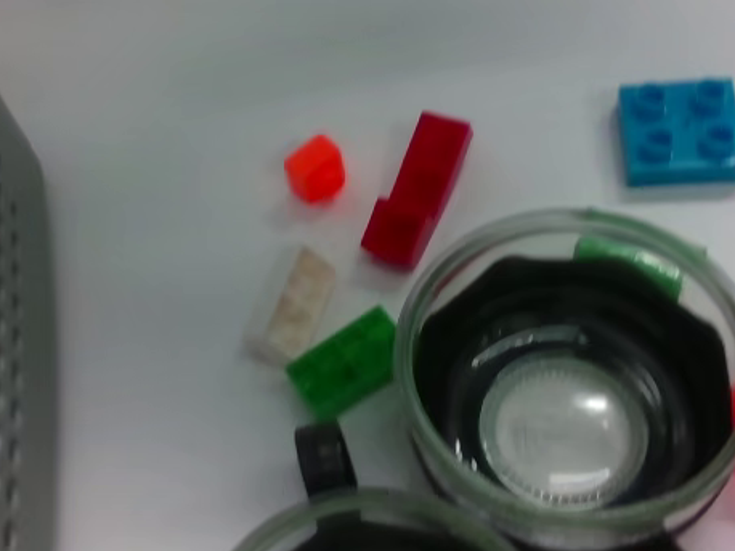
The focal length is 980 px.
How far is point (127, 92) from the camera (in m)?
0.344
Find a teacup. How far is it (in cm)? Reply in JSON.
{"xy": [581, 389], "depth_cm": 25.4}
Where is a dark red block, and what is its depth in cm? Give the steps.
Pixel: (418, 188)
Endpoints: (395, 180), (447, 204)
Size in the image = sqrt((447 - 395)^2 + (204 - 180)^2) = 57 px
Real size: about 1.7 cm
Distance = focal length * real size / size in the image = 980 * 1.7 / 57 = 29.2 cm
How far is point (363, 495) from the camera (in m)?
0.223
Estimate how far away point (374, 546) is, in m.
0.217
